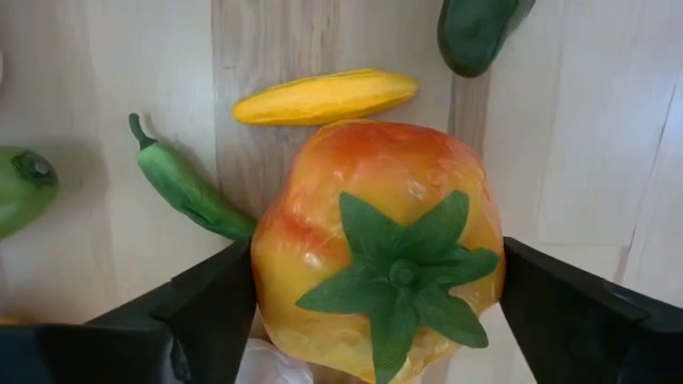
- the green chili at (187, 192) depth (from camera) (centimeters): 12.4
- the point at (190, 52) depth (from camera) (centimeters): 12.2
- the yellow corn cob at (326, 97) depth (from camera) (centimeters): 11.8
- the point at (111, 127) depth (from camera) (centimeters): 12.7
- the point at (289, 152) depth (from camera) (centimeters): 13.2
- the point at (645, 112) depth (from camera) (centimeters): 13.5
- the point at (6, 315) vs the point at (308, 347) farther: point at (6, 315)
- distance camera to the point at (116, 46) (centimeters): 12.1
